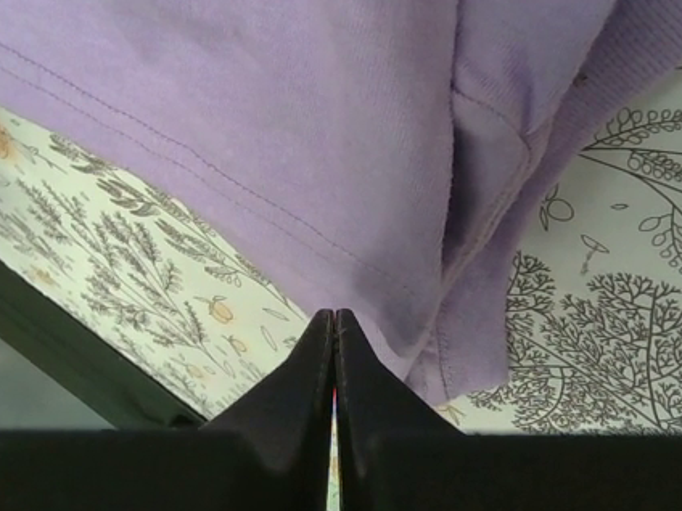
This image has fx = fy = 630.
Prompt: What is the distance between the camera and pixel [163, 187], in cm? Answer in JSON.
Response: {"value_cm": 19.2}

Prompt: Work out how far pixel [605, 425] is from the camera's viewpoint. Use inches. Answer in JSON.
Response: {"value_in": 6.9}

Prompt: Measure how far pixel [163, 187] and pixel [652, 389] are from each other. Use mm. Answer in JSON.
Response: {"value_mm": 146}

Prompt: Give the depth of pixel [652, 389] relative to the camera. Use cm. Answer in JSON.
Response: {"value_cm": 15.6}

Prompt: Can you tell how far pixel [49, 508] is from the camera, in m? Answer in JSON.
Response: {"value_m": 0.032}

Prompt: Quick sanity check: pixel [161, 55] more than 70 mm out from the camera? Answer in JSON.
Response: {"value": true}

